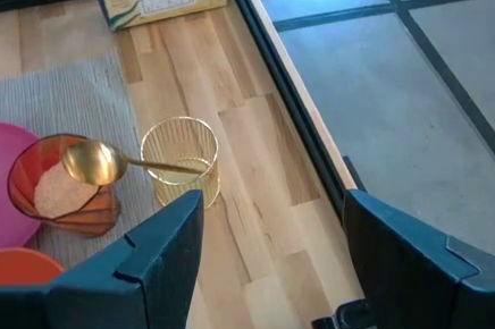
Scanning the photo from top to bottom, which of the orange cup at pixel (6, 267) or the gold spoon at pixel (97, 161) would you reach last? Answer in JSON. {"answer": "the orange cup"}
To give the gold spoon at pixel (97, 161) more sideways clearance from the orange cup at pixel (6, 267), which way should the gold spoon at pixel (97, 161) be slid in the image, right or left? Answer in JSON. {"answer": "right"}
Suppose a fan blew on the gold spoon at pixel (97, 161) from the side that faces the centre of the picture. Which way would it get pushed, left or right? Answer in JSON. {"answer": "left"}
Which vertical line of a 3x3 composition grid lies closer to the orange cup at pixel (6, 267): left or right? Answer in JSON. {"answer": "left"}
